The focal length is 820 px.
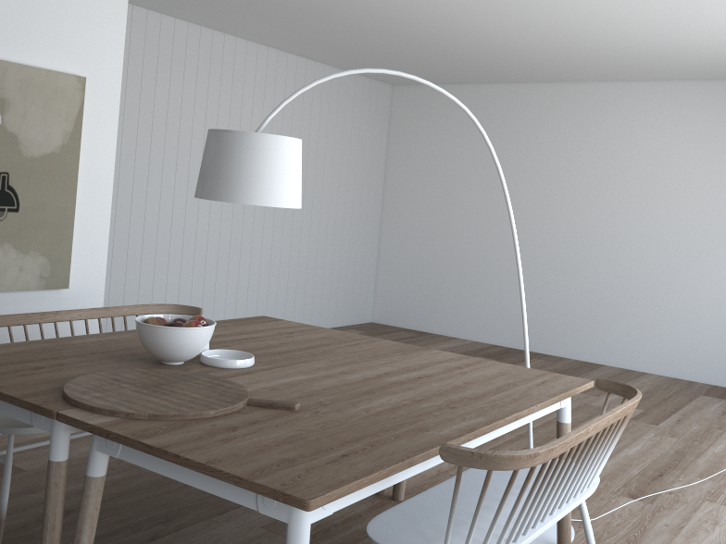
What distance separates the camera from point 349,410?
2.73 m

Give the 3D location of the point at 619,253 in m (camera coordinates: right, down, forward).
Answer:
(2.55, -0.20, 8.26)

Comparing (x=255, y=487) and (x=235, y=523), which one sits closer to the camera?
(x=255, y=487)

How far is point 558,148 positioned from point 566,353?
2127 mm

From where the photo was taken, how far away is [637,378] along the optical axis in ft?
25.6

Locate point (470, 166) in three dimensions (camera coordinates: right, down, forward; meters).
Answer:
(1.20, -1.18, 9.10)

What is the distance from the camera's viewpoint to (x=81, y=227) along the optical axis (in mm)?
4749

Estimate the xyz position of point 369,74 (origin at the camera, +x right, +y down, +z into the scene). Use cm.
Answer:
(6, -220, 896)

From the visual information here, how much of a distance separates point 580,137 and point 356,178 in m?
2.46

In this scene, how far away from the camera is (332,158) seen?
881cm

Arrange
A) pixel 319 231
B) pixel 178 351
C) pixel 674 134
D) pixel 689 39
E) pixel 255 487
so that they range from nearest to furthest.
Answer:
pixel 255 487 < pixel 178 351 < pixel 689 39 < pixel 674 134 < pixel 319 231

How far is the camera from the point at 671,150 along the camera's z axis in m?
7.94

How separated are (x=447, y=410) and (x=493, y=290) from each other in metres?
6.26

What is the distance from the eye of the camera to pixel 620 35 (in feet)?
20.2

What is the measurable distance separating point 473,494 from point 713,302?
569 centimetres

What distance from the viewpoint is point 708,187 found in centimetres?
777

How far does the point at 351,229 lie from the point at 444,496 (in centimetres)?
653

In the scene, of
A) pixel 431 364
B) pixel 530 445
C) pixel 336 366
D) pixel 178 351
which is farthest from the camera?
pixel 530 445

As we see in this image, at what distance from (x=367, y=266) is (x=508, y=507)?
6.88 meters

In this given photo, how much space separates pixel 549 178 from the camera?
8617 mm

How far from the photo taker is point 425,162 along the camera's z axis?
9.41 metres

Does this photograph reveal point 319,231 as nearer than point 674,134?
No

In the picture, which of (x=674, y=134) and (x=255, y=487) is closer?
(x=255, y=487)
